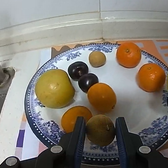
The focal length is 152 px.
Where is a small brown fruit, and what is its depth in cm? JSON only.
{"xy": [97, 59], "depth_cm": 23.9}
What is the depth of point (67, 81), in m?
0.175
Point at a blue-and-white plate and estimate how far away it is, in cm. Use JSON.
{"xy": [43, 125], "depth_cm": 16.3}
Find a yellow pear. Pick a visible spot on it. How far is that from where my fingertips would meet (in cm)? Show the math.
Where the fingertips would meet: at (99, 122), depth ~ 13.1 cm
Yellow pear: at (54, 88), depth ~ 16.6 cm
Forward = object depth - fingertip depth = 16.6 - 13.1 = 3.5 cm
Right of the fingertips ~ -5.1 cm
Down from the fingertips ~ -2.8 cm
Distance = sqrt(forward**2 + right**2 + down**2) = sqrt(3.5**2 + (-5.1)**2 + (-2.8)**2) = 6.8 cm
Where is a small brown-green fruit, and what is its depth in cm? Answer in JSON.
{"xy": [101, 130], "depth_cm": 11.6}
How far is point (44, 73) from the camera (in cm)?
17.7
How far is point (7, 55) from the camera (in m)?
0.306
